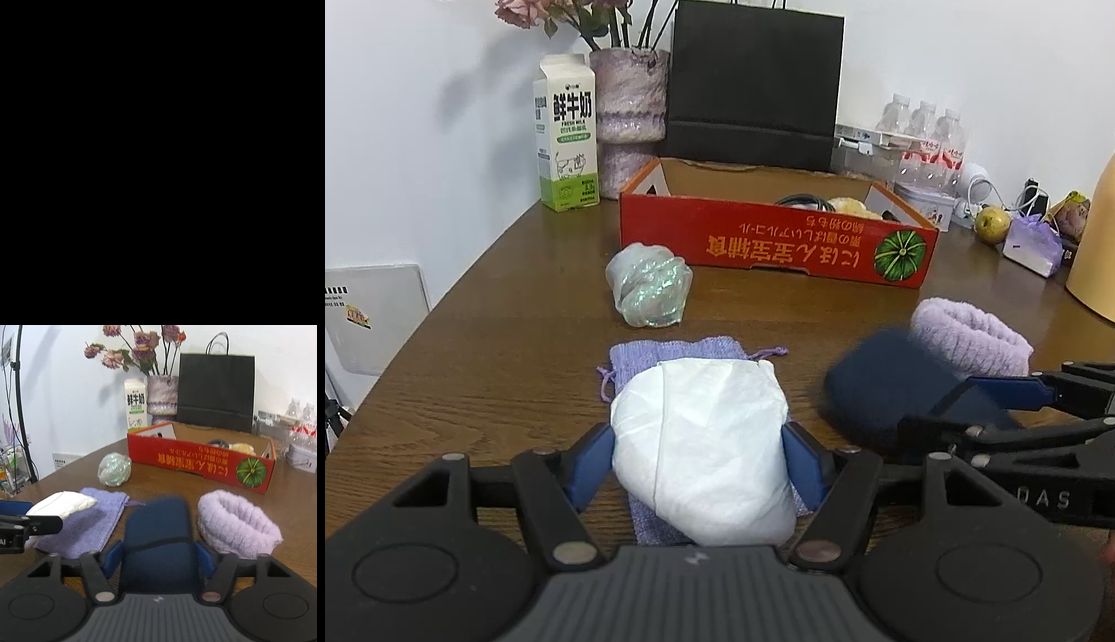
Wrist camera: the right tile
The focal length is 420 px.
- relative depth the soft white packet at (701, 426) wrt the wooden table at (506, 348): -126 millimetres
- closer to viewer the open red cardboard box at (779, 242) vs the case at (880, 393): the case
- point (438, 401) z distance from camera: 219 millimetres
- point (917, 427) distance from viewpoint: 179 millimetres
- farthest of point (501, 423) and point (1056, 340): point (1056, 340)
